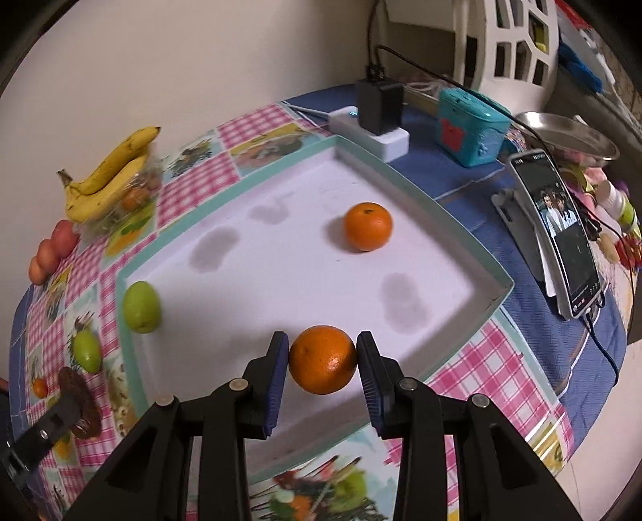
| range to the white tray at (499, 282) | 152 mm. |
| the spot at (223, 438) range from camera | 54 mm. |
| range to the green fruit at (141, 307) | 171 mm. |
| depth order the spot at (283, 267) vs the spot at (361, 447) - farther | The spot at (283, 267). |
